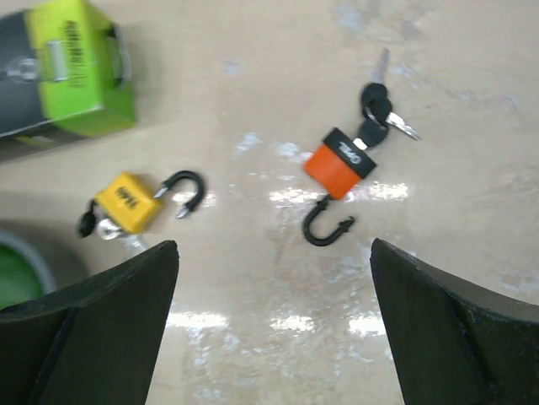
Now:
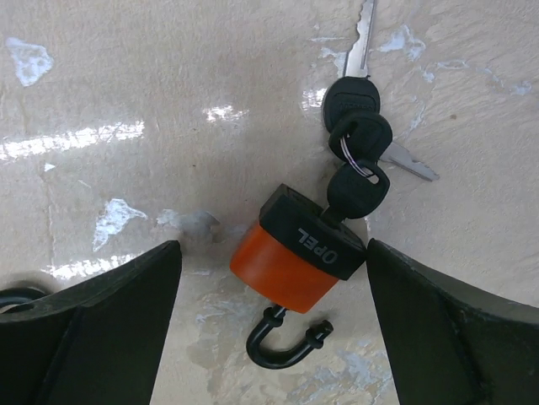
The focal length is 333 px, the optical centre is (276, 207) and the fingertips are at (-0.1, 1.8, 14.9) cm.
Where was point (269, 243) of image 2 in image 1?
[325, 150]
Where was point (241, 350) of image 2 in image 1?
[297, 233]
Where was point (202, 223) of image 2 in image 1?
[290, 149]
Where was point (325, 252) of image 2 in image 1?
[353, 156]
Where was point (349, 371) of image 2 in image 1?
[364, 261]
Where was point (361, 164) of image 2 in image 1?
[376, 118]
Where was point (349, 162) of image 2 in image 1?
[369, 117]
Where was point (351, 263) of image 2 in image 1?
[367, 166]
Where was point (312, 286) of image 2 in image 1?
[345, 179]
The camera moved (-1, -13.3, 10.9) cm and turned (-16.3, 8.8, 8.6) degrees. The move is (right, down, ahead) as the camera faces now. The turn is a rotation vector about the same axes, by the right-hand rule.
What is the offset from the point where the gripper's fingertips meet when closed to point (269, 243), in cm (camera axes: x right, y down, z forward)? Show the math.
Match in image 1: (325, 150)
Lens distortion: small
With the camera's turn undone = (325, 150) rotated by (16.3, -8.8, -8.6) degrees = (258, 42)
Disparity in y = 42 - 243 = -201 px
Pixels from centre = 42 - 207 = -165 px
Depth = (focal length * move down - pixels from centre * move ahead) / disparity = (333 * (-13.3) - (-165) * 10.9) / (-201) = (-4428.9 - (-1798.5)) / (-201) = -2630.4 / (-201) = 13.1 cm
Right of the camera = (x - centre x) * depth / focal length = (269 - 276) * 13.1 / 333 = -0.3 cm
Down from the camera = (y - centre y) * depth / focal length = (243 - 207) * 13.1 / 333 = 1.4 cm
From the fingertips = (right, down, depth) - fingertips = (-0.3, 1.4, 13.1) - (-0.1, 1.8, 14.9) = (-0.2, -0.4, -1.8) cm
Between the fingers? maybe
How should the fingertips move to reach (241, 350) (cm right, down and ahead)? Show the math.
Match in image 1: (297, 233)
Lens distortion: small
With the camera's turn undone = (297, 233) rotated by (16.3, -8.8, -8.6) degrees = (242, 138)
Disparity in y = 138 - 350 = -212 px
Pixels from centre = 138 - 207 = -69 px
Depth = (focal length * move down - pixels from centre * move ahead) / disparity = (333 * (-13.3) - (-69) * 10.9) / (-212) = (-4428.9 - (-752.1)) / (-212) = -3676.8 / (-212) = 17.3 cm
Right of the camera = (x - centre x) * depth / focal length = (241 - 276) * 17.3 / 333 = -1.8 cm
Down from the camera = (y - centre y) * depth / focal length = (350 - 207) * 17.3 / 333 = 7.4 cm
From the fingertips = (right, down, depth) - fingertips = (-1.8, 7.4, 17.3) - (-0.1, 1.8, 14.9) = (-1.7, 5.6, 2.4) cm
Between the fingers? no
